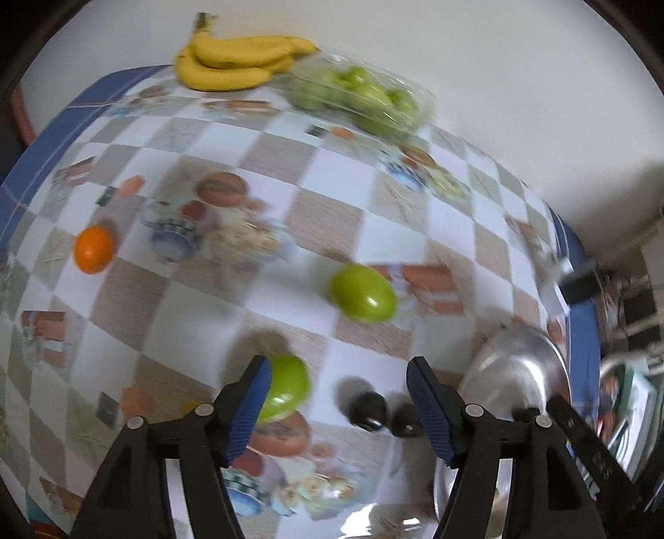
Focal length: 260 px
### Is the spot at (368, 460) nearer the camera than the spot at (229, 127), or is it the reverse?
the spot at (368, 460)

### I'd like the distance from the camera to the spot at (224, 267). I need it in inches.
roughly 7.1 inches

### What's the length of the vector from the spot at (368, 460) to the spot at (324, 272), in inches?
roughly 5.9 inches

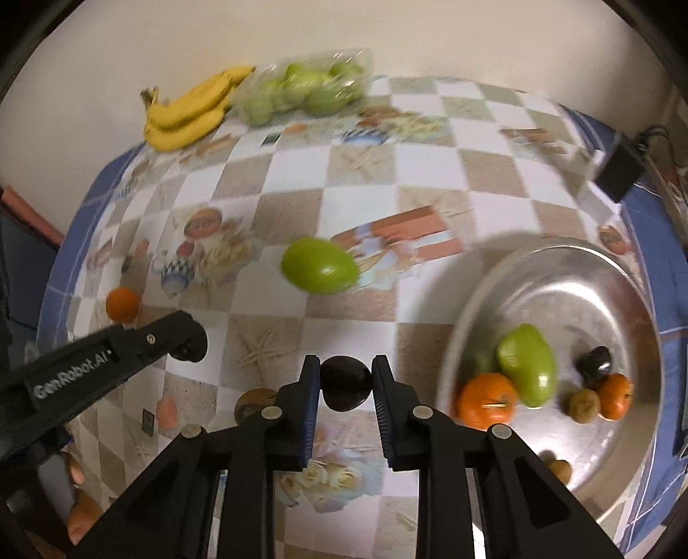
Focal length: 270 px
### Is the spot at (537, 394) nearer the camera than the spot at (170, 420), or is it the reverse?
the spot at (537, 394)

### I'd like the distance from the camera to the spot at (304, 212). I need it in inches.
roughly 8.8 inches

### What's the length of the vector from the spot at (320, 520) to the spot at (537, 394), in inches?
roughly 6.6 inches

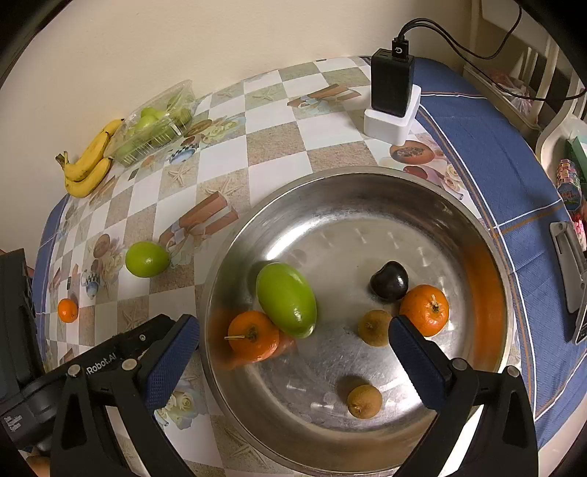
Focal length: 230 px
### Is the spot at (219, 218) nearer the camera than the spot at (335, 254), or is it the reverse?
the spot at (335, 254)

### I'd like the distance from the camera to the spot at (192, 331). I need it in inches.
roughly 3.8 inches

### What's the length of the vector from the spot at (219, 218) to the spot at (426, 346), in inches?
roughly 8.0 inches

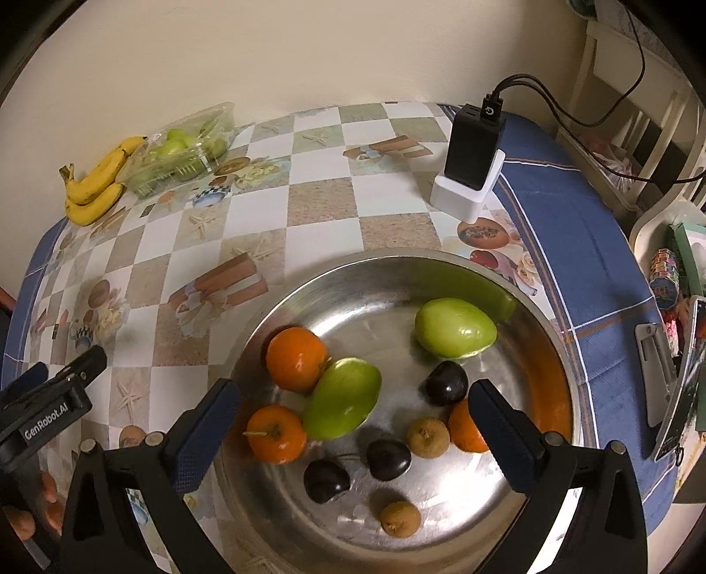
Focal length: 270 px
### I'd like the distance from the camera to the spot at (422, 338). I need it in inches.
roughly 6.5 inches

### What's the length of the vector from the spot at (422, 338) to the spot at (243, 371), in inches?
roughly 4.5 inches

